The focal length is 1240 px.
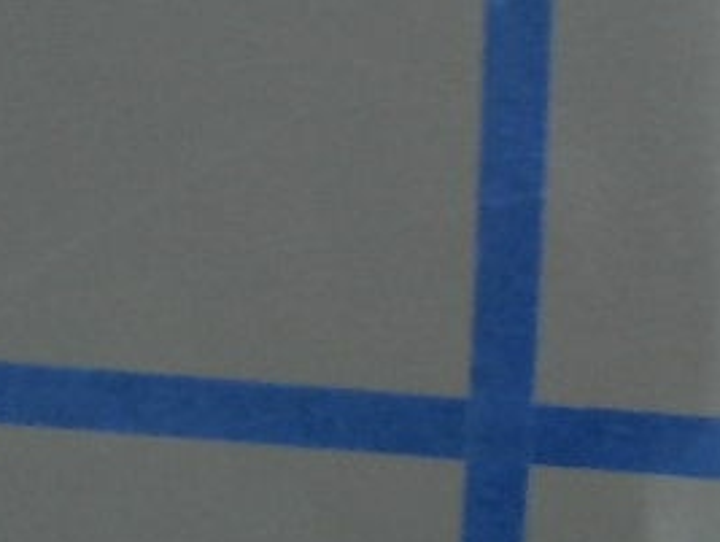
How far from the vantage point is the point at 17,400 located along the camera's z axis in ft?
0.650

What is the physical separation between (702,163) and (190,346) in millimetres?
82

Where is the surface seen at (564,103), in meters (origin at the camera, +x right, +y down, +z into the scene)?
(0.030, -0.025, 0.182)

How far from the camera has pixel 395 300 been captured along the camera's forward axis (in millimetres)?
189

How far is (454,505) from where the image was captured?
0.632ft

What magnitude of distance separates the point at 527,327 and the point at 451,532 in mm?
35

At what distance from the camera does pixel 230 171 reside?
18.9 centimetres

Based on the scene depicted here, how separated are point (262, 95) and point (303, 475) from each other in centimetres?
5.9

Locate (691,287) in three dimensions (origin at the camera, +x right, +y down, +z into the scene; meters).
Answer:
(0.050, 0.002, 0.184)

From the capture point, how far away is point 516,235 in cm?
18.6

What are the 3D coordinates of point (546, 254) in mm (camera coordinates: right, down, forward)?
(28, -2, 186)

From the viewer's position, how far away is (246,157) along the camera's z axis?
0.620 feet

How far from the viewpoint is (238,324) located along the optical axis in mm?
193

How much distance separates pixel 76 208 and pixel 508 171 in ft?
0.214

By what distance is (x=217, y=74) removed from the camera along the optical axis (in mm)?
188

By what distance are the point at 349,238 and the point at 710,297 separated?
0.055 m

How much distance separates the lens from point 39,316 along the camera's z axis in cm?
19.6

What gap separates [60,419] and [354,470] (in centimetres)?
4.6
